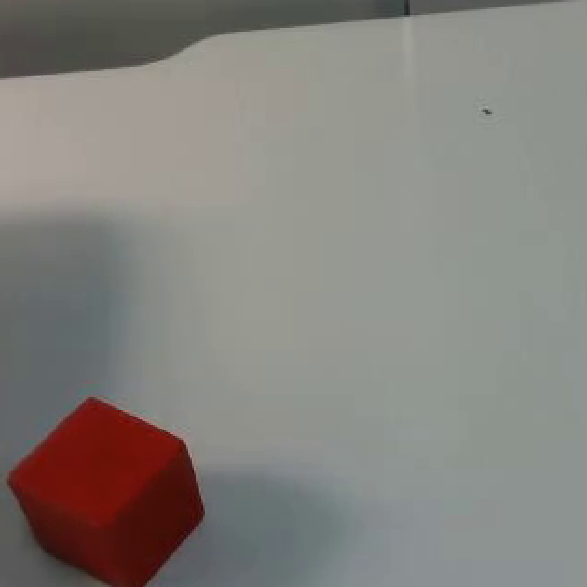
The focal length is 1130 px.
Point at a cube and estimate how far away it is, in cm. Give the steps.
Position in the image: (107, 494)
Endpoints: (47, 438), (176, 550)
Apparent size = sqrt((176 - 47)**2 + (550 - 438)**2) = 171 px
Real size ~ 6.9 cm
Distance = focal length * real size / apparent size = 1130 * 6.9 / 171 = 45.6 cm
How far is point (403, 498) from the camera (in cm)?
49.2
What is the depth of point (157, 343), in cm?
56.0
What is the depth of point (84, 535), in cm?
43.8
